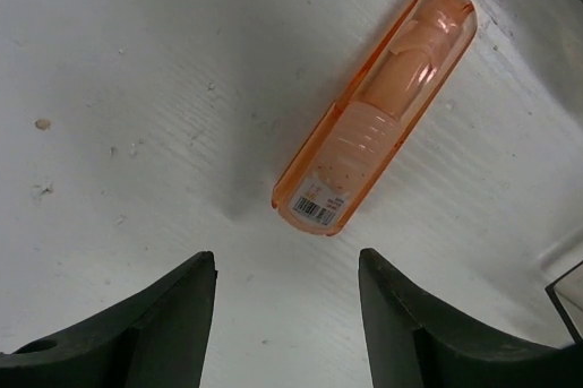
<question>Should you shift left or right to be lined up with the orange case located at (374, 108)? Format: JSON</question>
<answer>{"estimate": "right"}</answer>
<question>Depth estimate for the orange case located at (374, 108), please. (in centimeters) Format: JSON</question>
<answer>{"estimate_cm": 13.1}</answer>
